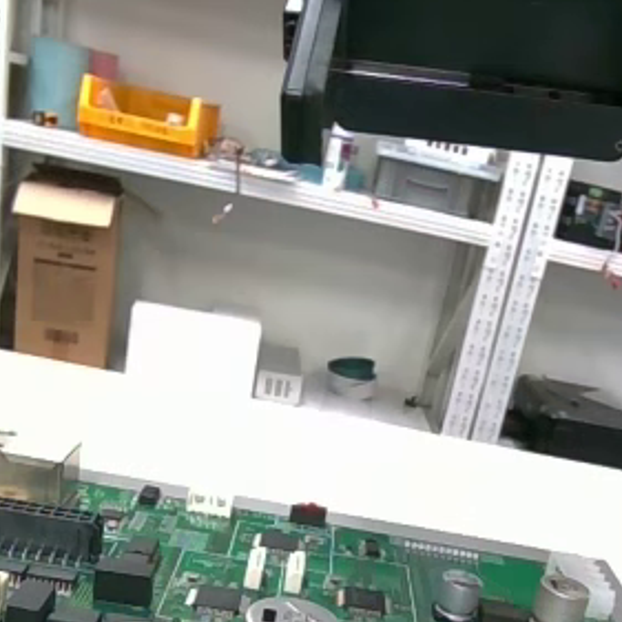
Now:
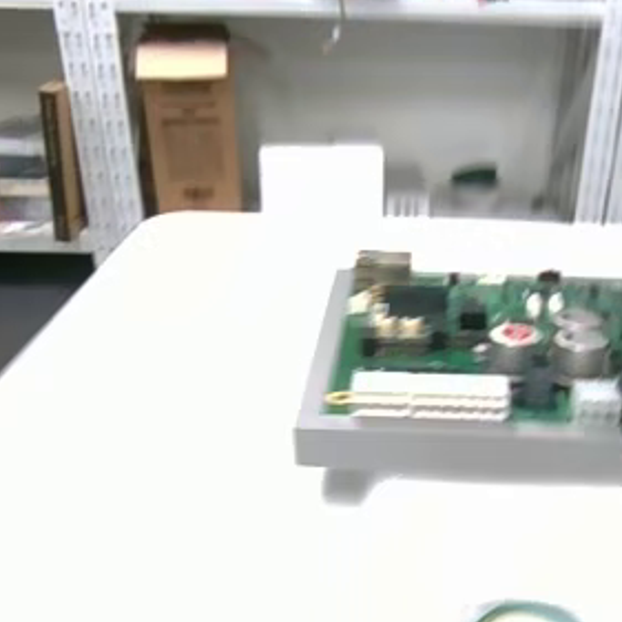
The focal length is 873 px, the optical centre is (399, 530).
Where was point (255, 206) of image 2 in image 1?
[118, 362]
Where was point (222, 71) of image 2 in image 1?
[106, 222]
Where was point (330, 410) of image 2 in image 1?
out of view
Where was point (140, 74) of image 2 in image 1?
[18, 209]
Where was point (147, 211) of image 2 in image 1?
[0, 343]
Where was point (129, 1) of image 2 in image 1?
[20, 138]
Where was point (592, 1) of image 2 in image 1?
[480, 223]
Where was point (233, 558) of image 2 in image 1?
out of view
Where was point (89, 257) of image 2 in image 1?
out of view
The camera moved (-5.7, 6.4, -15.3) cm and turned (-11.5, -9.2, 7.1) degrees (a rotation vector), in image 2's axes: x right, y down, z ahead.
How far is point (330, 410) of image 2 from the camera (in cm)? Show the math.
Same point in image 1: out of view, so can't triangulate
Depth by eye ≈ 29.5 cm
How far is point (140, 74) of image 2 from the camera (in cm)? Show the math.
Same point in image 1: (18, 209)
Lens distortion: too large to triangulate
Depth by eye ≈ 225.8 cm
